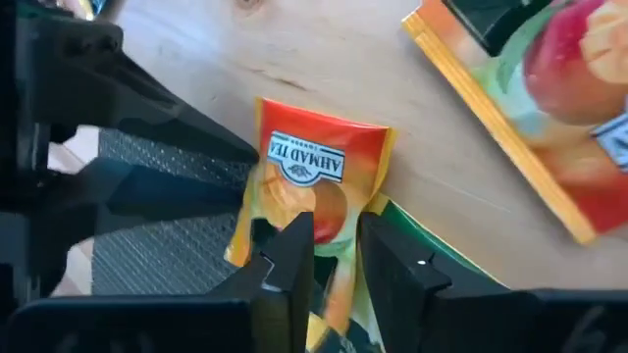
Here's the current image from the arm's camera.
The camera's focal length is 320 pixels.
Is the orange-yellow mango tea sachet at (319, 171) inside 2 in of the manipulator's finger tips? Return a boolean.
True

